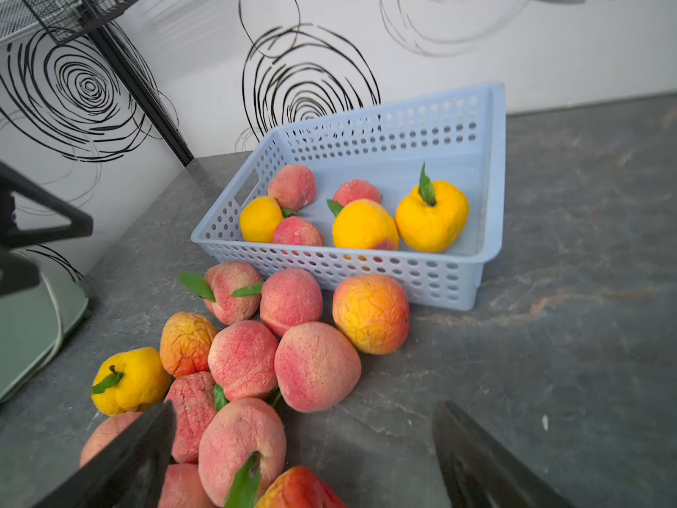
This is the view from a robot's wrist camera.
Check if the spot at pixel (298, 364) is closer to camera than the spot at pixel (323, 142).
Yes
Check if the spot at pixel (502, 189) is closer to camera than the spot at pixel (553, 435).
No
Check if the spot at pixel (15, 240) is closer to camera than the spot at pixel (605, 326).
Yes
camera to the light blue basket seen at (345, 263) distance pls
Answer in a sentence.
Looking through the camera, the light blue basket seen at (345, 263) is about 27.9 centimetres away.
